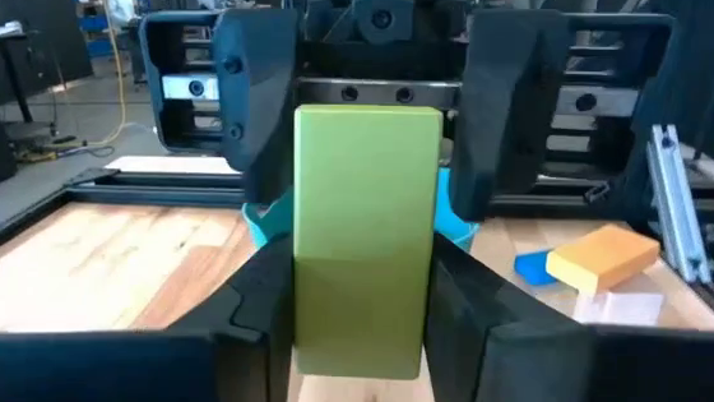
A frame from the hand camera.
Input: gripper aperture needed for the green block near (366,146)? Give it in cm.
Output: Around 2.9 cm, I'd say.
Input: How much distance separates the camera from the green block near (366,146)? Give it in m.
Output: Estimated at 0.082 m.
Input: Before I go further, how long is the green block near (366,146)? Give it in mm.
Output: Roughly 59 mm.
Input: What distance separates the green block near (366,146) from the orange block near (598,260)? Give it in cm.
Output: approx 21.9 cm
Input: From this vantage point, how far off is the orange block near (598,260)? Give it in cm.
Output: Close to 23.2 cm.
